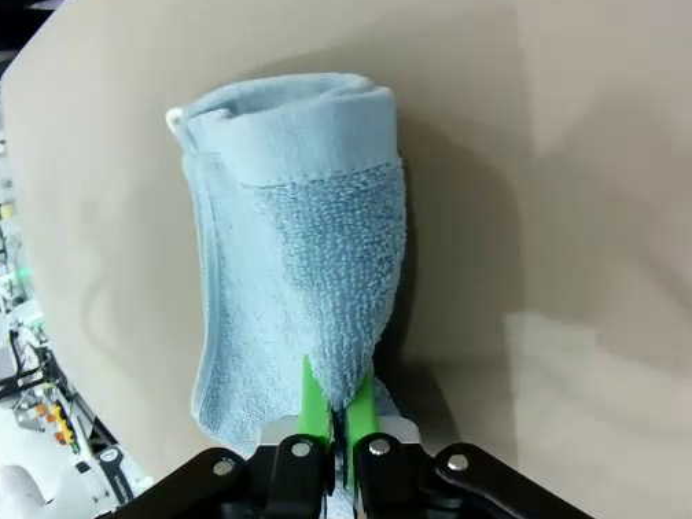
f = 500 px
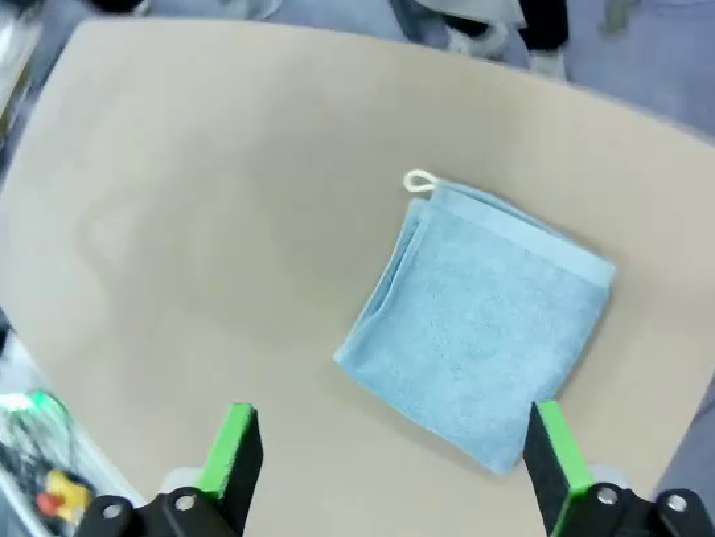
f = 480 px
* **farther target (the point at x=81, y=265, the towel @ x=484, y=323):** the point at x=81, y=265
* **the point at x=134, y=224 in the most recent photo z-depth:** 58.5 cm
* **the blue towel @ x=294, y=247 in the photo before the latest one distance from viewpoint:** 13.6 cm
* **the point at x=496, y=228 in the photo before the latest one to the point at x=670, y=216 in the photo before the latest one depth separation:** 4.2 cm
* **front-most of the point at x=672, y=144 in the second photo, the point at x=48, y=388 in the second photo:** the point at x=672, y=144 in the second photo
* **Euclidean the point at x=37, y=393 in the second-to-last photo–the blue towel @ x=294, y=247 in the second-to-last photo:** 270.6 cm
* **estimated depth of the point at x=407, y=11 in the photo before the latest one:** 16.0 cm
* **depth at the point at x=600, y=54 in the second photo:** 118.2 cm
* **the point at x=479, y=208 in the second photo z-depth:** 37.8 cm
